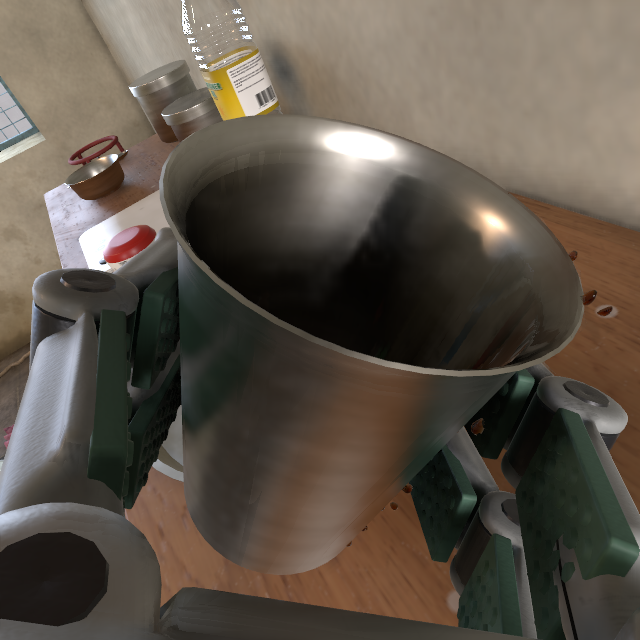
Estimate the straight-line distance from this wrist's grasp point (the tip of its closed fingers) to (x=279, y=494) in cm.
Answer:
3.8

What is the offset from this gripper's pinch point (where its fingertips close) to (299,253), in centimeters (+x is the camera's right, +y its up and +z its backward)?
(-0.4, 3.2, -0.4)

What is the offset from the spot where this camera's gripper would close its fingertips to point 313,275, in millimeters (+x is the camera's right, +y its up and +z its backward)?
(0, 26, -9)

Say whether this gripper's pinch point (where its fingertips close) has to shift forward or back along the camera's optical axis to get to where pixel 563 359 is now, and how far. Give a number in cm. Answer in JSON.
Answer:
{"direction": "forward", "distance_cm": 18.4}

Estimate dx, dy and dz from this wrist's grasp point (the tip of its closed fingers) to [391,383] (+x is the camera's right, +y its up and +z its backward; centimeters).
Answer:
(1.2, 0.5, 6.1)

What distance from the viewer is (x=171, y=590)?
0.29 meters

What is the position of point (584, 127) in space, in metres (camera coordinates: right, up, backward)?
(0.194, 0.141, -0.364)

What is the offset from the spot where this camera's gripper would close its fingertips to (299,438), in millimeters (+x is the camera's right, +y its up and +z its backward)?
(-1, -5, 47)

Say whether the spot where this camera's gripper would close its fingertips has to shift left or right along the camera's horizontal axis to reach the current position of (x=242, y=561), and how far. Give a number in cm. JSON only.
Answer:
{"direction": "left", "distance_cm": 1.8}

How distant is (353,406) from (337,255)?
69 millimetres

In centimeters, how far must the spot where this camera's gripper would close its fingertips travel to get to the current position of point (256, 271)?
3.0

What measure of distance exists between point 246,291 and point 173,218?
0.199 feet

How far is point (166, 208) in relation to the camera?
0.239 feet

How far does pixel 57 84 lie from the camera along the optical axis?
6.364ft

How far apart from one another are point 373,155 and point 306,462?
2.87 inches

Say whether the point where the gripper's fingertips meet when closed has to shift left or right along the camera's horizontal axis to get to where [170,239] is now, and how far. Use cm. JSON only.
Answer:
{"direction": "left", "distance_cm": 3.3}

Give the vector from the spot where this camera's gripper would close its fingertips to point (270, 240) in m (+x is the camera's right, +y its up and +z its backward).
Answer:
(-0.011, 0.034, 0.002)

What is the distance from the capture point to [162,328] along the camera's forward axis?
0.09m

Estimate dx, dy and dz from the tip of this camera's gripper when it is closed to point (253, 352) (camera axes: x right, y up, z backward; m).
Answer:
(-0.008, 0.009, 0.056)

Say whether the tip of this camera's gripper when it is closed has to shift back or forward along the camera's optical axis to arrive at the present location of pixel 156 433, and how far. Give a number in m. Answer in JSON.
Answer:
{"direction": "back", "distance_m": 0.019}
